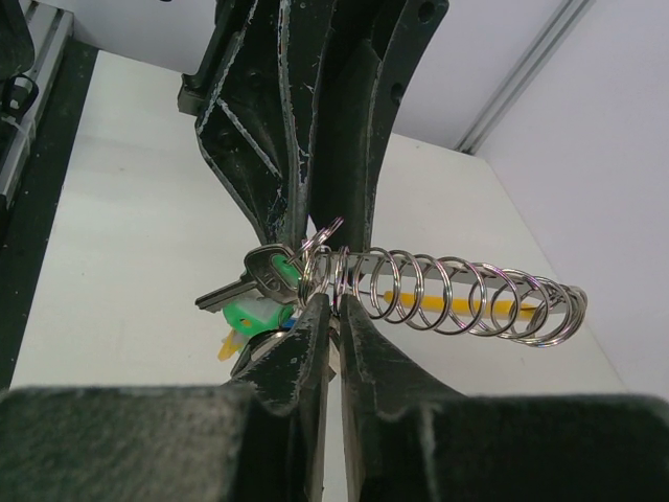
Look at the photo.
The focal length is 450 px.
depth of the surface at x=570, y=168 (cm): 71.8
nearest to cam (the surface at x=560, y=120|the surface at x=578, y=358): surface at x=578, y=358
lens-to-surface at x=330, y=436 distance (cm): 38.9
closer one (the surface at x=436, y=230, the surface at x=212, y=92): surface at x=212, y=92
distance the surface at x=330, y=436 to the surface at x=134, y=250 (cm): 24.9
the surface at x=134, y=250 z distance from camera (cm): 42.6
